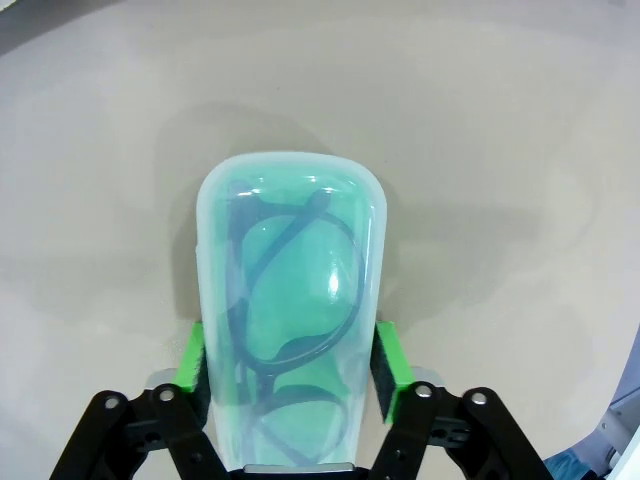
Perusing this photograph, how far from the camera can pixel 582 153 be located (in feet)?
0.47

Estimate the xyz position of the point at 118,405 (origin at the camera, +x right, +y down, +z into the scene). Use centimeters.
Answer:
(-5.7, 4.5, 8.5)

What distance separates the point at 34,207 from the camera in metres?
0.13

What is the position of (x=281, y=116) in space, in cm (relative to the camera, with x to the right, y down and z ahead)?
(-1.5, -4.9, 12.8)

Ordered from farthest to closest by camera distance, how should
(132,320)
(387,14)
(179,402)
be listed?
(132,320)
(387,14)
(179,402)

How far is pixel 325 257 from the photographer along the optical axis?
0.12 meters

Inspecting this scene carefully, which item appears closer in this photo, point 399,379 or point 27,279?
point 399,379

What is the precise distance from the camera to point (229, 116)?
126 millimetres

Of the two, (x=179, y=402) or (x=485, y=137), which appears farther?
(x=485, y=137)

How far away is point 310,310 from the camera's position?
12.3 centimetres

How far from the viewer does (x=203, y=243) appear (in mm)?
116

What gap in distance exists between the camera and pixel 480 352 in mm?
170

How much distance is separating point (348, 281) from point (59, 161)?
13.0 cm

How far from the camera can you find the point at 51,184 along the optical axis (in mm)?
125

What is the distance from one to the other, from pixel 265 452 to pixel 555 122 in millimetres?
196

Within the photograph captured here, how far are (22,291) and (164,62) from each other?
0.13 meters

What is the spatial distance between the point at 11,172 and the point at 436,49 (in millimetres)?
194

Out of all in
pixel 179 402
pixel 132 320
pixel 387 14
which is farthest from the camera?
pixel 132 320

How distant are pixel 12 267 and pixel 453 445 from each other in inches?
8.03

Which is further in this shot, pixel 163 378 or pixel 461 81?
pixel 461 81

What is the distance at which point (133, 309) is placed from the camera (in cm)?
14.5

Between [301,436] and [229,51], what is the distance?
153 millimetres

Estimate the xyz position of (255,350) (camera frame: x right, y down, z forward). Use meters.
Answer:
(-0.023, 0.037, 0.124)
